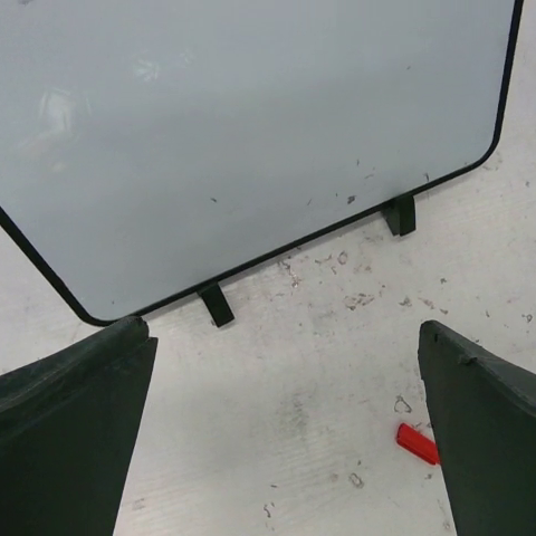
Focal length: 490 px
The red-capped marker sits 0.223 m from the gripper's fingertips.
